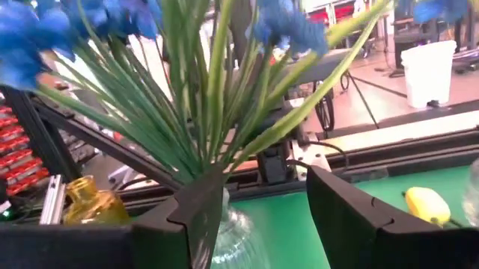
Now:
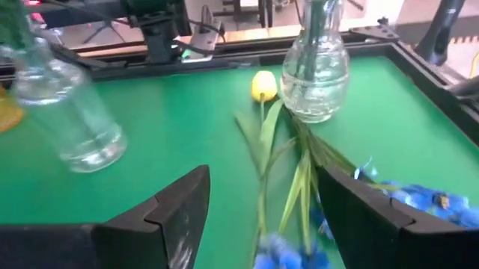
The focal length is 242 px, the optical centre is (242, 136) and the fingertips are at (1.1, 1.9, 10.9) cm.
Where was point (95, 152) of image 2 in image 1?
out of view
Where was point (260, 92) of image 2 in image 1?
[430, 216]
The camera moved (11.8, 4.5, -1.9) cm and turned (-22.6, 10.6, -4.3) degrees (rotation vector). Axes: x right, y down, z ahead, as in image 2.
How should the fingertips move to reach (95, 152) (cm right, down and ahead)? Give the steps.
Same point in image 1: out of view, so can't triangulate
Depth ~ 25.4 cm
Right of the camera ~ -15.7 cm
Down from the camera ~ 1.7 cm
From the fingertips = (right, down, depth) - fingertips = (-15.7, 1.7, 25.4) - (1.1, 1.9, 10.9) = (-16.8, -0.2, 14.5) cm
Between the fingers? no
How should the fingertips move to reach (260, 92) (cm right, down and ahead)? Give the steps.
Same point in image 1: (430, 216)
Lens distortion: small
Without the rotation = (430, 216) rotated by (22.6, -10.6, 4.3) degrees = (357, 125)
Parallax in x = 357 - 260 = 97 px
Pixels from centre = 357 - 242 = 115 px
Depth = (focal length * move right - pixels from centre * move ahead) / parallax = (242 * 11.8 - 115 * (-1.9)) / 97 = (2855.6 - (-218.5)) / 97 = 3074.1 / 97 = 31.7 cm
Right of the camera = (x - centre x) * depth / focal length = (260 - 242) * 31.7 / 242 = 2.4 cm
Down from the camera = (y - centre y) * depth / focal length = (92 - 136) * 31.7 / 242 = -5.8 cm
From the fingertips = (right, down, depth) - fingertips = (2.4, -5.8, 31.7) - (1.1, 1.9, 10.9) = (1.3, -7.7, 20.8) cm
Between the fingers? no
